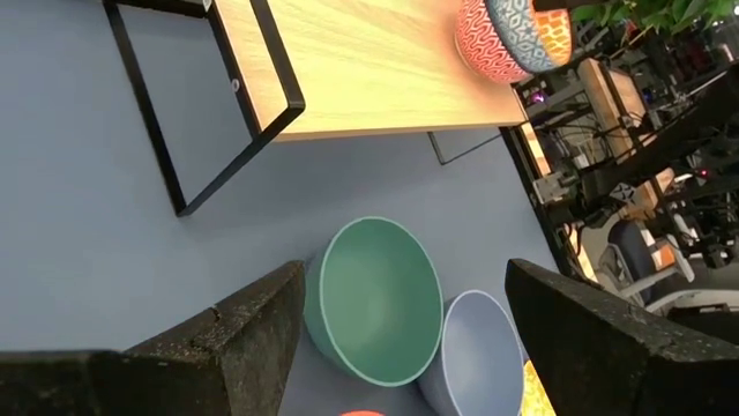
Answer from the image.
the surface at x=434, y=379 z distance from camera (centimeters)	37
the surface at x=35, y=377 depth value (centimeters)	3
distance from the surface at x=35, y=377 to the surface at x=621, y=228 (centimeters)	302
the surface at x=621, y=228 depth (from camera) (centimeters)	251
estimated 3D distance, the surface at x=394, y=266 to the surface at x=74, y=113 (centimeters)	31
